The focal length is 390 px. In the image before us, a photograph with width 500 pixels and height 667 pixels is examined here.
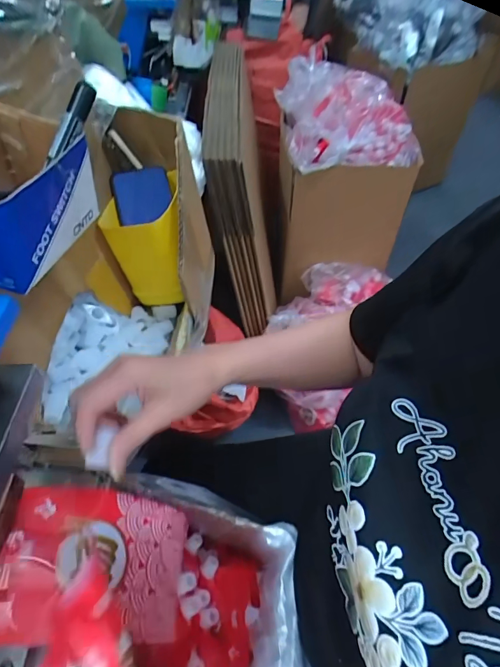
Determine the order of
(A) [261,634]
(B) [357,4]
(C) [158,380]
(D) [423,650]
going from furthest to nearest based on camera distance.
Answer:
(B) [357,4] → (A) [261,634] → (C) [158,380] → (D) [423,650]

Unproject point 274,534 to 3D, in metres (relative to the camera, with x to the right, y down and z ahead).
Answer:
(0.032, 0.256, 0.490)

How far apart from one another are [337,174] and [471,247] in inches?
38.17

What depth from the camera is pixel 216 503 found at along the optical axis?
20.57 inches

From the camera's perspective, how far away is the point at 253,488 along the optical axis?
0.613 meters

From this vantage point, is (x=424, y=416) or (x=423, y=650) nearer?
(x=423, y=650)

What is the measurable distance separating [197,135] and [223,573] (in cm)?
84.1

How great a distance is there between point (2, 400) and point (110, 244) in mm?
259

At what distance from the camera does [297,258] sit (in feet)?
4.292

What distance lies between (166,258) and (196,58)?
107.5cm

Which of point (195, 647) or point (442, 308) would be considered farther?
point (195, 647)

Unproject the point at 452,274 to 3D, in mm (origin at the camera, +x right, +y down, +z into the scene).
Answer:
(146, -43, 280)

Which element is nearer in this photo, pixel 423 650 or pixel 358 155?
pixel 423 650

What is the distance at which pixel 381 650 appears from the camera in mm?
209

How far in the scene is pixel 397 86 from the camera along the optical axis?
174.1 cm

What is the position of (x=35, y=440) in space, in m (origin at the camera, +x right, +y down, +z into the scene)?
(-0.227, 0.114, 0.414)

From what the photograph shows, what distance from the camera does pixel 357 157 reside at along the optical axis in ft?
3.777

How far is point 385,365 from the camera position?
0.296 metres

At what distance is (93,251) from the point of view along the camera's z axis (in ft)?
1.600

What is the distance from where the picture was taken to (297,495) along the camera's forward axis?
60.8 centimetres

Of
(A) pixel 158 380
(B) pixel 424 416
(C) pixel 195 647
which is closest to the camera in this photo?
(B) pixel 424 416

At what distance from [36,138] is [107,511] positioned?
1.142ft

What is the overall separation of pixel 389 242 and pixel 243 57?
0.929m
